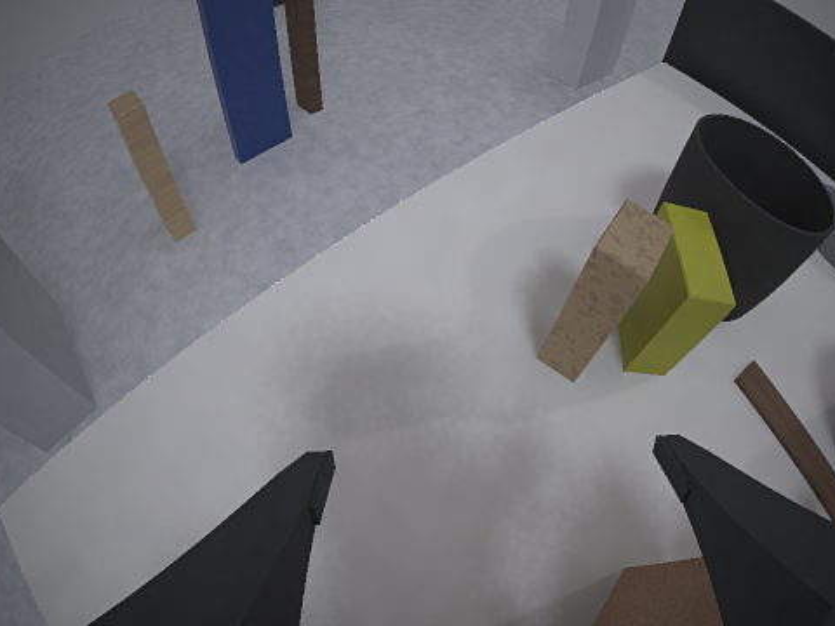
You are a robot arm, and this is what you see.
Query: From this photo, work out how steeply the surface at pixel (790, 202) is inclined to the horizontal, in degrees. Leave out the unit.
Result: 89
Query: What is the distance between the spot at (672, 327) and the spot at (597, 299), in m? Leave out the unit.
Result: 0.045
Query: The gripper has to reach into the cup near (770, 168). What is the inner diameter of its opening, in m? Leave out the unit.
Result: 0.091
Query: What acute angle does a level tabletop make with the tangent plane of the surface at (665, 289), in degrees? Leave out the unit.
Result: 90
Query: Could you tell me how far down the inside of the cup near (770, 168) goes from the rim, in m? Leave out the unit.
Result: 0.080
